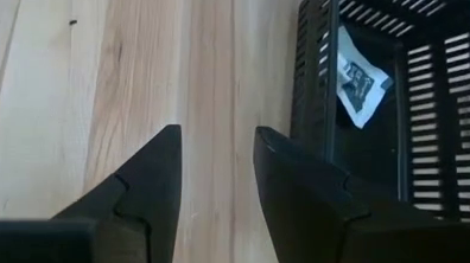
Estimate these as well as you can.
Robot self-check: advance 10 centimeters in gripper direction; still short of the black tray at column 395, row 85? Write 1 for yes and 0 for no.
1

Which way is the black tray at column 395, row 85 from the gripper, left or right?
right

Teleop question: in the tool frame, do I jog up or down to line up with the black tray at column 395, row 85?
down

